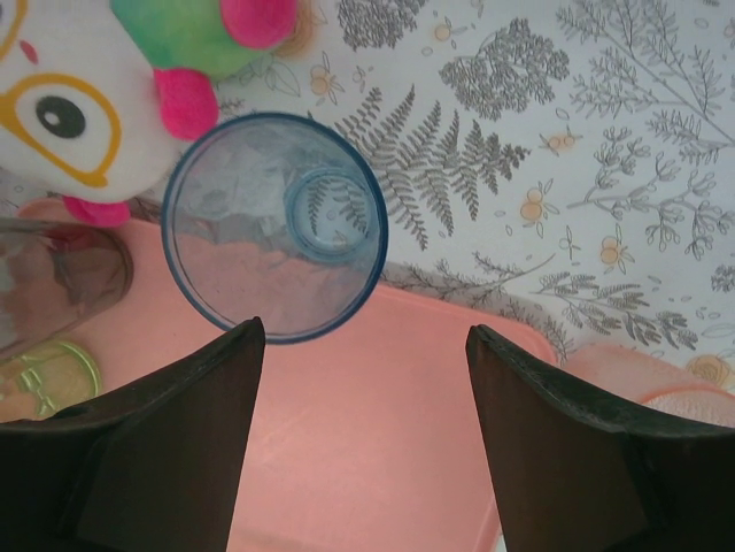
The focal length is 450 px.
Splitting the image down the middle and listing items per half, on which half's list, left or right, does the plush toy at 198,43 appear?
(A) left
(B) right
A
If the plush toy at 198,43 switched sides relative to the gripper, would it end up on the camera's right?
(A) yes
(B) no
A
